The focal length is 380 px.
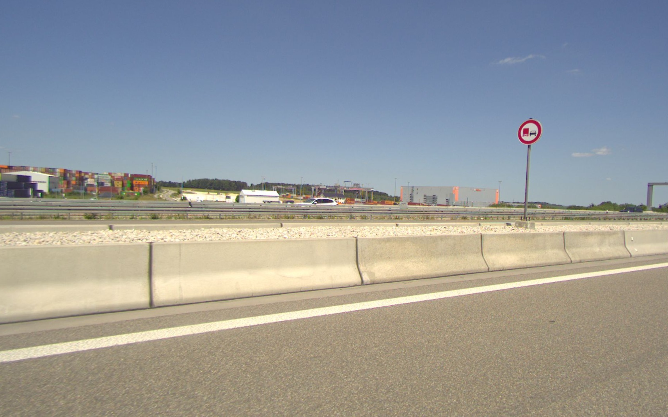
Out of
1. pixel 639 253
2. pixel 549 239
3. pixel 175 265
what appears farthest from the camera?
pixel 639 253

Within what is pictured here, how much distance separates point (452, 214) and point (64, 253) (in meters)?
34.8

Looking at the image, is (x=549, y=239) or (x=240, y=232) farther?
(x=549, y=239)

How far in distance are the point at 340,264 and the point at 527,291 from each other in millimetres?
3203

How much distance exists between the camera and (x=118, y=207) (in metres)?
21.0

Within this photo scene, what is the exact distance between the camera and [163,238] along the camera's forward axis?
613 centimetres

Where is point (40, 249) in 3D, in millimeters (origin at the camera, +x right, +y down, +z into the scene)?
(-3619, 489, 4668)

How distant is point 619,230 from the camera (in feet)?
41.8

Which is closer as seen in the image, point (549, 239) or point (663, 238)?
point (549, 239)

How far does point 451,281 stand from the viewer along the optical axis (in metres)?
7.26

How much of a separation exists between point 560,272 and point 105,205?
69.8 feet

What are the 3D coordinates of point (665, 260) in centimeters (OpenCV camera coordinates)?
(941, 142, 1116)

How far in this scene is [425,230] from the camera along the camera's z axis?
941 cm

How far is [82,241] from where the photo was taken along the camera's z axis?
15.8 feet

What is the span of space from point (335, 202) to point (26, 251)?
26.6 m

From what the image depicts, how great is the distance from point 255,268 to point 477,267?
16.9 ft

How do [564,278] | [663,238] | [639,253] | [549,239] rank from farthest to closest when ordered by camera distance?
[663,238] → [639,253] → [549,239] → [564,278]

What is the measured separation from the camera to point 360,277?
22.9 ft

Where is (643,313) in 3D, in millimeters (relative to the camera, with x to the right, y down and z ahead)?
(4360, 1428, 5543)

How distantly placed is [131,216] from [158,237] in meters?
18.1

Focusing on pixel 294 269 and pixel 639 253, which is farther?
pixel 639 253

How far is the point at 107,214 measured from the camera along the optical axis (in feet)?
71.9

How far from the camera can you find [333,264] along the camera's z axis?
6835 mm
